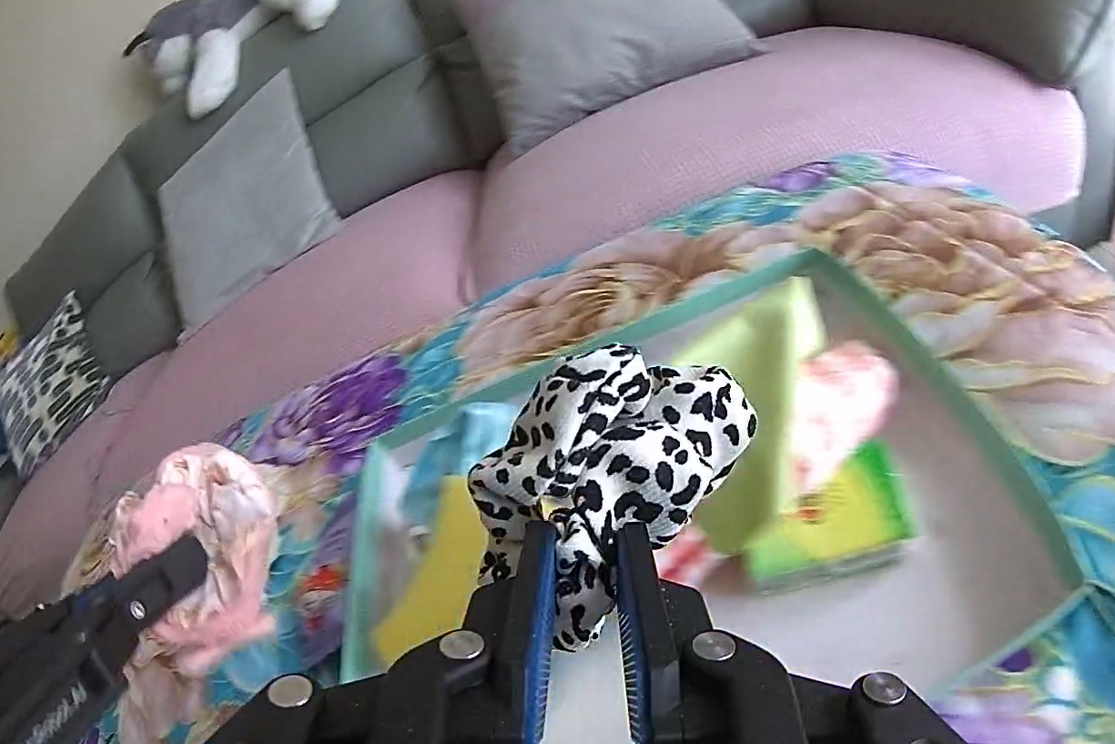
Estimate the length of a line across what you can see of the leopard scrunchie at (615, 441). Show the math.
Real span ≈ 4.7 cm
Edge pixels: (522, 412), (675, 538)
Apparent span = sqrt((675 - 522)^2 + (538 - 412)^2) = 198 px
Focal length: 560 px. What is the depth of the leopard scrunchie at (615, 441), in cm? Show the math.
Depth = focal length * real span / apparent span = 560 * 4.7 / 198 = 13.3 cm
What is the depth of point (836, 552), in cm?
17.8
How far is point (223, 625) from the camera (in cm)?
14.5
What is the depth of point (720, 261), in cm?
37.0
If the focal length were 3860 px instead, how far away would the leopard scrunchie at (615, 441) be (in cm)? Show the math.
Depth = focal length * real span / apparent span = 3860 * 4.7 / 198 = 91.6 cm
